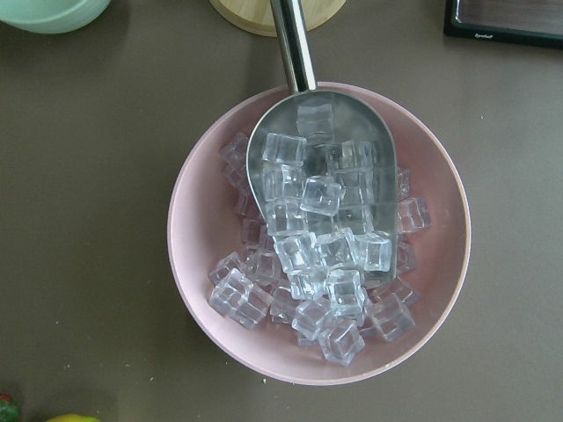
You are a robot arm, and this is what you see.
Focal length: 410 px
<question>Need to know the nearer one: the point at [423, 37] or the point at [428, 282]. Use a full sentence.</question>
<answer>Comparing how far the point at [423, 37] and the point at [428, 282] are from the camera, the nearer is the point at [428, 282].</answer>
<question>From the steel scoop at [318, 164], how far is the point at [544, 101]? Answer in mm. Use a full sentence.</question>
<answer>Taking depth into account, the steel scoop at [318, 164] and the point at [544, 101] are 242 mm apart.</answer>
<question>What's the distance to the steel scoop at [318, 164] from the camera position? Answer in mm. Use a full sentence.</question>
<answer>From where the picture was taken, the steel scoop at [318, 164] is about 284 mm away.</answer>
